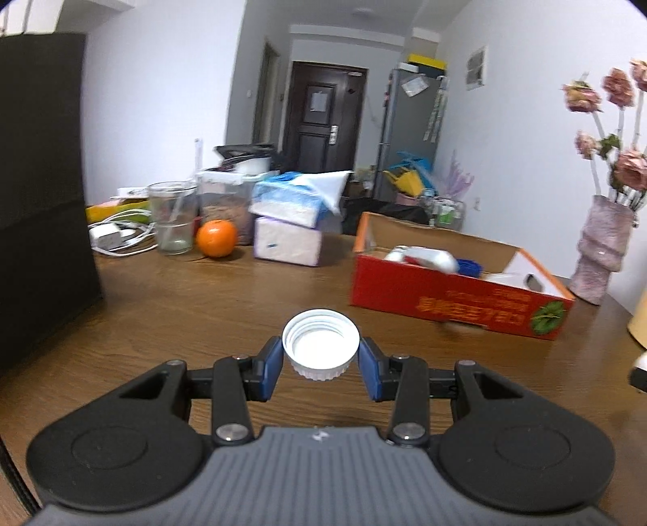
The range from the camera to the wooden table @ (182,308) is 32.1 cm.
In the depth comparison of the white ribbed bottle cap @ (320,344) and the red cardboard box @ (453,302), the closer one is the white ribbed bottle cap.
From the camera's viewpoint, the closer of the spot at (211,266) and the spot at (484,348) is the spot at (484,348).
